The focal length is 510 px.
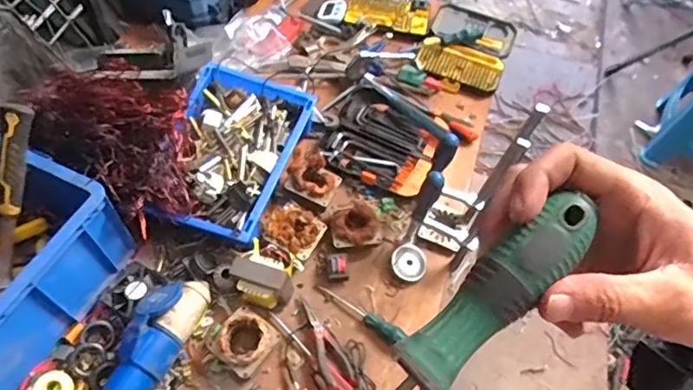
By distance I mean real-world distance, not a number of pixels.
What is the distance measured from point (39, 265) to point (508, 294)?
0.66 metres

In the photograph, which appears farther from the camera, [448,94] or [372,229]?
[448,94]

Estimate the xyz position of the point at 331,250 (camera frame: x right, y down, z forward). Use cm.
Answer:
(-2.6, 9.6, 88.0)

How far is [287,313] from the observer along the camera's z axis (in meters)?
0.82

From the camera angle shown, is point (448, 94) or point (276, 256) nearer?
point (276, 256)

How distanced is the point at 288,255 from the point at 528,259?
0.64m

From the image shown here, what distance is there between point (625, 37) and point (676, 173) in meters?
0.79

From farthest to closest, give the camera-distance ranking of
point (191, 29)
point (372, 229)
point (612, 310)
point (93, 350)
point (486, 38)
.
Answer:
point (486, 38) > point (191, 29) > point (372, 229) > point (93, 350) > point (612, 310)

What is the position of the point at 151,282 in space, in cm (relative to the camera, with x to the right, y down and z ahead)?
(-30.6, 13.8, 80.5)

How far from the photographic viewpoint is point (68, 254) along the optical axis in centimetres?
70.7

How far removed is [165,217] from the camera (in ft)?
2.62

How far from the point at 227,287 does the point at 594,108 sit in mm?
1920

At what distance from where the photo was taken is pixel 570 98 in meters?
2.27

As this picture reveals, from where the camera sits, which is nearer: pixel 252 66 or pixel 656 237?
pixel 656 237

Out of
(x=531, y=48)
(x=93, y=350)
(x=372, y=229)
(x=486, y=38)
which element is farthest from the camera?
(x=531, y=48)

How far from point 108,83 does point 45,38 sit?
814 millimetres

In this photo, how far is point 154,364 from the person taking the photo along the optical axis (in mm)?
705

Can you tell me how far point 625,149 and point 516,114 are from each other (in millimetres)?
443

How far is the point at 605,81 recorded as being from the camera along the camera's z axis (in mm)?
2337

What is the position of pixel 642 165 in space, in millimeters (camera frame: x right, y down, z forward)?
(1202, -121, 2089)

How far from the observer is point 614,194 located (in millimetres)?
232

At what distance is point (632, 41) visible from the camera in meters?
2.50

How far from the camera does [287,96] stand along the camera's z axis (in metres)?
0.95
